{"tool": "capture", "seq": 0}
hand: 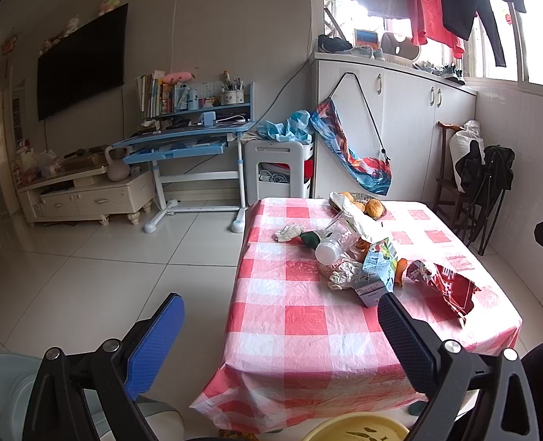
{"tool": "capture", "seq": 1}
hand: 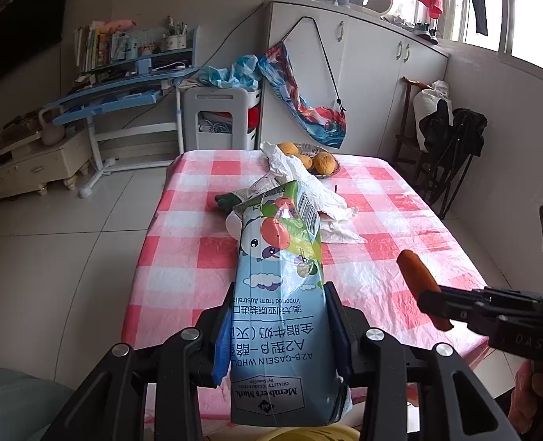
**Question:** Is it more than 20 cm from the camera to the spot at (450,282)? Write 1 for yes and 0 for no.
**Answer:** 1

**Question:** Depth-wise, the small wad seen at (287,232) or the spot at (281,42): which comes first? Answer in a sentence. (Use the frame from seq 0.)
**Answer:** For the small wad seen at (287,232) versus the spot at (281,42), closer to the camera is the small wad seen at (287,232).

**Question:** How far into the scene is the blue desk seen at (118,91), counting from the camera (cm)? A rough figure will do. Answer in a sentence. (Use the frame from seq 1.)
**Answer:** The depth of the blue desk seen at (118,91) is 82 cm.

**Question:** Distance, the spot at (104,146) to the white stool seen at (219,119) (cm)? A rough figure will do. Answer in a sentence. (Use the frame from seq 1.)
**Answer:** The 3D distance between the spot at (104,146) and the white stool seen at (219,119) comes to 91 cm.

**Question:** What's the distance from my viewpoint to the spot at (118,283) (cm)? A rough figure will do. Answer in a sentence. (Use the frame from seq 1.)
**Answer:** The camera's distance to the spot at (118,283) comes out to 70 cm.

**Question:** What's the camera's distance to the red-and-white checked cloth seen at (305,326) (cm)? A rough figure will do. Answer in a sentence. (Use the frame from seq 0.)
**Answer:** From where the picture was taken, the red-and-white checked cloth seen at (305,326) is about 29 cm away.

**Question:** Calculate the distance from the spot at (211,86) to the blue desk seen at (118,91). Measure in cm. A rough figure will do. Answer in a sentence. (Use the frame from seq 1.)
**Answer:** Taking depth into account, the spot at (211,86) and the blue desk seen at (118,91) are 47 cm apart.

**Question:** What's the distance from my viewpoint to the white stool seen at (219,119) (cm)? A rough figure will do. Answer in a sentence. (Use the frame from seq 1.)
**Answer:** From the lens, the white stool seen at (219,119) is about 116 cm away.

